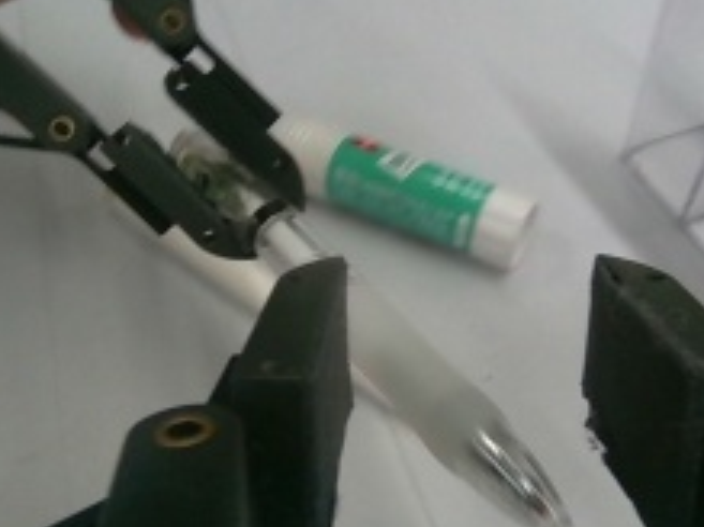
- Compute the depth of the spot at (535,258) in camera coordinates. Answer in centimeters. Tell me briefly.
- The distance between the lens and the spot at (535,258) is 23.9 cm.
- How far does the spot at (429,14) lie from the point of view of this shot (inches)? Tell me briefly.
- From where the picture was taken, the spot at (429,14) is about 13.4 in away.
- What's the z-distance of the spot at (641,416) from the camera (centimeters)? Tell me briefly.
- The estimated depth of the spot at (641,416) from the camera is 8.1 cm.
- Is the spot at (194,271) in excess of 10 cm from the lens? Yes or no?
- yes
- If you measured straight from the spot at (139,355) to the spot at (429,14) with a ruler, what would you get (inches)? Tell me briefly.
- The distance of the spot at (139,355) from the spot at (429,14) is about 8.4 in.
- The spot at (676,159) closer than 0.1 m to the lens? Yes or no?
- no
